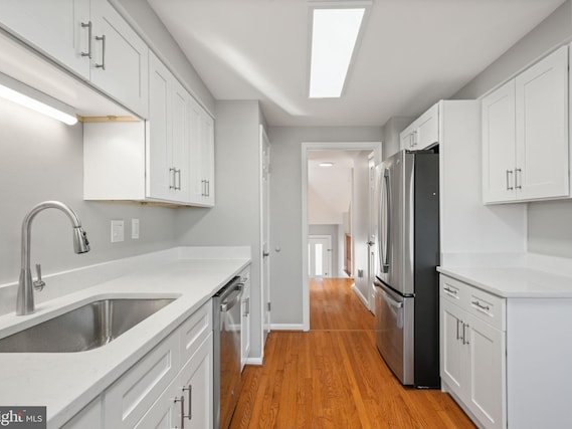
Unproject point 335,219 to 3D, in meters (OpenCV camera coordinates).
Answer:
(1.27, 0.13, 7.80)

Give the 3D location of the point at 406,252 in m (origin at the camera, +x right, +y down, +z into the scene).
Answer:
(0.94, 0.30, 2.35)

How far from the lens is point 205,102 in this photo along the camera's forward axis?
258cm

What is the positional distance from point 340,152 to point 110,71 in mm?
3840

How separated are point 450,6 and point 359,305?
12.5 ft

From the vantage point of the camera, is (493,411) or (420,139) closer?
(493,411)

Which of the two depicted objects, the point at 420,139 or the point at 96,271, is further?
the point at 420,139

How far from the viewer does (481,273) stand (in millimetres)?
2024

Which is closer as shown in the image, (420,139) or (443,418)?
(443,418)

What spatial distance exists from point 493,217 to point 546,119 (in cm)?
81

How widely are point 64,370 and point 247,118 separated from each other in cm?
246

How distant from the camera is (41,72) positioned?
42.4 inches

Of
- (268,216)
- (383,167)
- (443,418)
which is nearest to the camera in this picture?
(443,418)

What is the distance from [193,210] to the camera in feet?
9.29

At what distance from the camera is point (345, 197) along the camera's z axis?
7146 mm

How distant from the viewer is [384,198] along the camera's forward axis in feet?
8.77

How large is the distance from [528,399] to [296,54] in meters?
2.42

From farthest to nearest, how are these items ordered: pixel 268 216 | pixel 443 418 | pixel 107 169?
pixel 268 216 > pixel 443 418 > pixel 107 169

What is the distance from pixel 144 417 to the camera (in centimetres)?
94

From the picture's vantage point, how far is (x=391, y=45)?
1974 mm

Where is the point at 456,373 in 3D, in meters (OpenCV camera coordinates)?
(1.16, 1.08, 2.04)

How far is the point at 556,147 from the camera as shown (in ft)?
5.35

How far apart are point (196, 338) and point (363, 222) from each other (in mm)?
3707
